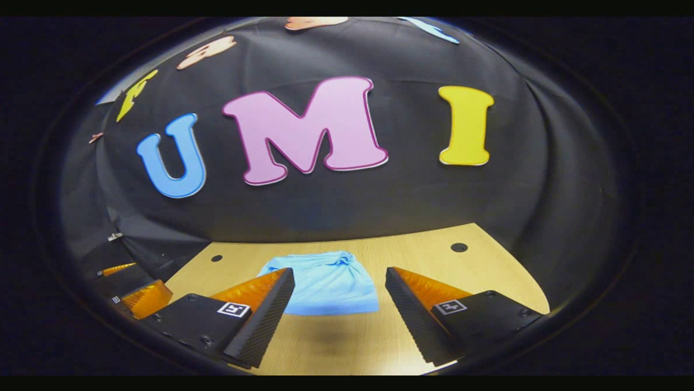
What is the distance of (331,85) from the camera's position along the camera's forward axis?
12.03 inches

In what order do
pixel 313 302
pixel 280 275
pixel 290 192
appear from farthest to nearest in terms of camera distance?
pixel 290 192
pixel 313 302
pixel 280 275

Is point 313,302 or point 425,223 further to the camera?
point 425,223

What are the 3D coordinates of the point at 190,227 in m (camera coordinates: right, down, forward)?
(-0.676, 0.139, 0.510)

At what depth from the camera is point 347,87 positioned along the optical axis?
31.1 centimetres

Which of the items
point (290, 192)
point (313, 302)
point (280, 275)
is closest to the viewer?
point (280, 275)

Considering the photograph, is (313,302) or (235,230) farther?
(235,230)

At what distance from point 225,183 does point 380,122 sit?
46.7 cm

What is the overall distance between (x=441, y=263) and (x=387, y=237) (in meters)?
0.240

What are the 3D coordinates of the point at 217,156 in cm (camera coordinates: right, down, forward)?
(-35.7, -13.4, 38.0)

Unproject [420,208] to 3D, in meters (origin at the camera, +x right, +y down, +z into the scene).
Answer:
(0.236, 0.043, 0.529)

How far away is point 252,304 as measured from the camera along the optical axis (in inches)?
2.81

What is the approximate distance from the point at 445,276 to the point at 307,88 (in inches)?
24.73

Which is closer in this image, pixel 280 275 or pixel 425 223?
pixel 280 275

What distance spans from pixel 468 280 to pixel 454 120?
1.579 ft

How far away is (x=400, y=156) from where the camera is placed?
1.383 feet

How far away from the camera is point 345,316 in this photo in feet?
1.027

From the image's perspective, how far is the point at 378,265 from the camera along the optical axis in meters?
0.493

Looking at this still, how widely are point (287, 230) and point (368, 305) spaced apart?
1.258 ft

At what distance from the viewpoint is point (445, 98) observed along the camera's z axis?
315 millimetres

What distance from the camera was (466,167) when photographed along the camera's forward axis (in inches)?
17.15

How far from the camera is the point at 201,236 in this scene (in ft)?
1.867

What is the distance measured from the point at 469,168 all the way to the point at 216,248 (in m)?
1.095
